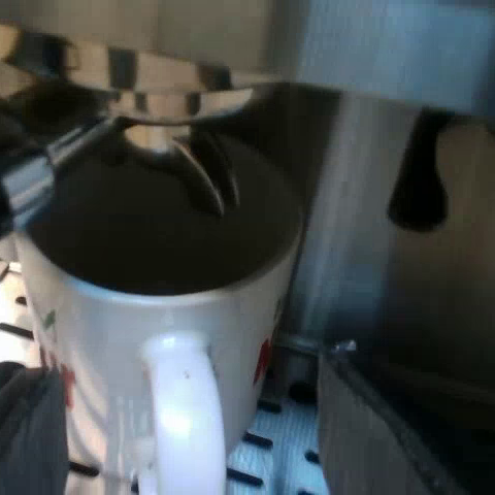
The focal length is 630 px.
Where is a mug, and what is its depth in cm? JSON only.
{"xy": [157, 353], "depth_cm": 15.9}
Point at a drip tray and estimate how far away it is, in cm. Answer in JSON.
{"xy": [275, 458], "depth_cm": 22.9}
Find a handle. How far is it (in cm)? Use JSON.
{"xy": [189, 430], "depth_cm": 14.6}
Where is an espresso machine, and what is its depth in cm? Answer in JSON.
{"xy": [416, 268], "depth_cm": 22.0}
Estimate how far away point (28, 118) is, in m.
0.120
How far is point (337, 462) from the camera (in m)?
0.110
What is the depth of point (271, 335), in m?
0.198
